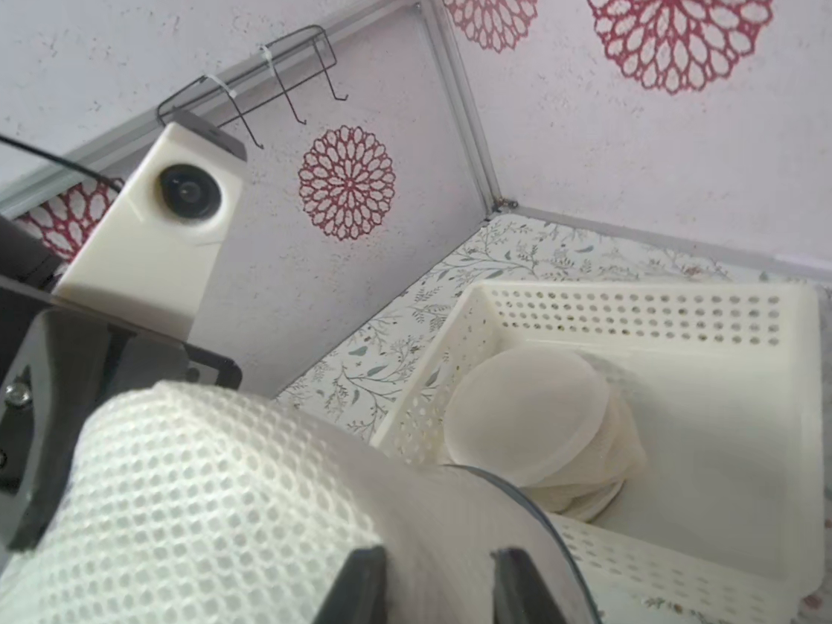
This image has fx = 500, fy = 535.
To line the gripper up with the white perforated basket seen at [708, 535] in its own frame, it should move 206 mm right and 237 mm down.
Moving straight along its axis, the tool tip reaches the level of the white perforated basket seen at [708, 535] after 205 mm.
